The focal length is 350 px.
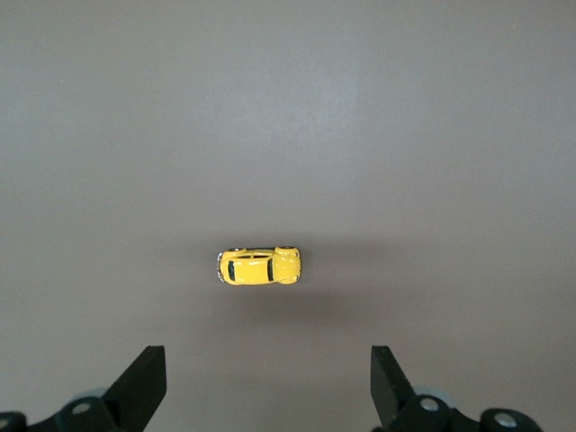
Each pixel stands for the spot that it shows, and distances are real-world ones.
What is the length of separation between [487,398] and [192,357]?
42.3 cm

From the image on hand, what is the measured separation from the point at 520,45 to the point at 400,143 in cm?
18.0

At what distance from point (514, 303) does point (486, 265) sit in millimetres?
68

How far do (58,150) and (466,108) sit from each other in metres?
0.527

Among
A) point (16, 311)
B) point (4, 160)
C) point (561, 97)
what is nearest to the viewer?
point (561, 97)

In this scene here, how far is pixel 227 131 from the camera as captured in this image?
444mm

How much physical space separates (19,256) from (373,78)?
1.742ft

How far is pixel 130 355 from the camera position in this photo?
50.0 centimetres

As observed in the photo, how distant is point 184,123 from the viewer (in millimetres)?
444

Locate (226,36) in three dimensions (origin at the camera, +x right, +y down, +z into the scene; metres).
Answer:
(-0.079, -0.225, 0.425)

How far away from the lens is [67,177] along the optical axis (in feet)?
1.512

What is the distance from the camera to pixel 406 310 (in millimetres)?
474

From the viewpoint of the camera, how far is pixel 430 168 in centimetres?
44.1

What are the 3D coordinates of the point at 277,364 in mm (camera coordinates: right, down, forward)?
(-19, 206, 494)

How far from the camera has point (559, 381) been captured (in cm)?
48.1

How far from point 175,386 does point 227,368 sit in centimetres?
8.2

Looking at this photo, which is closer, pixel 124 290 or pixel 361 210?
pixel 361 210

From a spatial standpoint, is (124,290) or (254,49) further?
(124,290)

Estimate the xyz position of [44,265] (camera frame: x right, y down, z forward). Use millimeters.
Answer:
(-344, 64, 482)

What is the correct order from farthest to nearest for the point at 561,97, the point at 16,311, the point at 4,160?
the point at 16,311, the point at 4,160, the point at 561,97

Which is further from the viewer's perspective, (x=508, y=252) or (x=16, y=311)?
(x=16, y=311)

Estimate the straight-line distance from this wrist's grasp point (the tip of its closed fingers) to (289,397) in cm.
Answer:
38.9

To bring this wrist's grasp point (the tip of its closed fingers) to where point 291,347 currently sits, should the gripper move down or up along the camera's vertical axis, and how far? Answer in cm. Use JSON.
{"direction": "down", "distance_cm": 11.7}

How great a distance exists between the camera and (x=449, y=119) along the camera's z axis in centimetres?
43.1

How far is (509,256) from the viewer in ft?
1.495

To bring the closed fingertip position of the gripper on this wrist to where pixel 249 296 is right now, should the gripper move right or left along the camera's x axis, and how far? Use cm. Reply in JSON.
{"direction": "left", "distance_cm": 4.6}

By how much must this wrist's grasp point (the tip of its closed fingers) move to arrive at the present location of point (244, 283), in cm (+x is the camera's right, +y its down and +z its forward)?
(-4.9, 1.8, 27.9)
